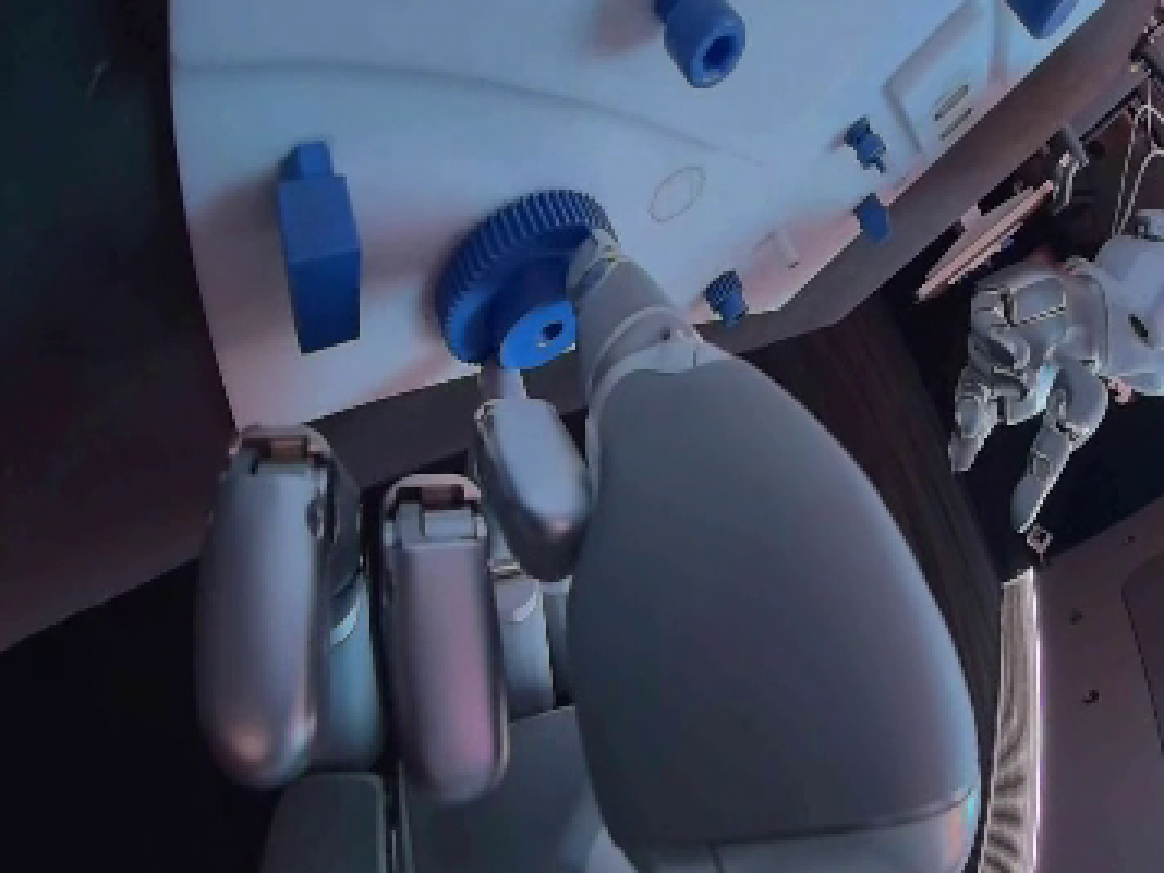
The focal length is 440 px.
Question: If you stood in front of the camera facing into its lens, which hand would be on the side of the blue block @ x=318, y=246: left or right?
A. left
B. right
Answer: B

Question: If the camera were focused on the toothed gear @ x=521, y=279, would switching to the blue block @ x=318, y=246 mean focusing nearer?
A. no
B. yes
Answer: B

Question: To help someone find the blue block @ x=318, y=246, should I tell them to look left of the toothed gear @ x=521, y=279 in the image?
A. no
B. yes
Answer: B

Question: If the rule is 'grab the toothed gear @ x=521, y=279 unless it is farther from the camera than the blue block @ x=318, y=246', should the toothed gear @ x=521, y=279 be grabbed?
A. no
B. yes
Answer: A

